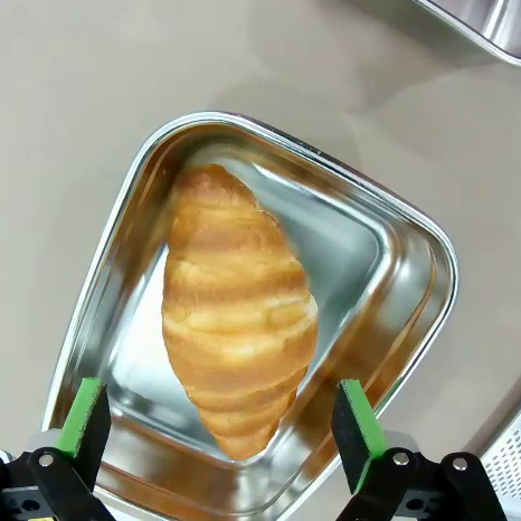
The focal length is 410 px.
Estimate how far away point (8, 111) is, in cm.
18.0
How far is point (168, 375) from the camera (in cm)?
21.3
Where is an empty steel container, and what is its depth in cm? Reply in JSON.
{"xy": [495, 18], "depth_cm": 13.9}
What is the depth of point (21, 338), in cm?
22.0
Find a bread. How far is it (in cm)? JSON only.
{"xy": [238, 321], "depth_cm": 15.5}
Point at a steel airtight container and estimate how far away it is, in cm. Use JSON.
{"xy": [110, 265], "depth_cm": 15.1}
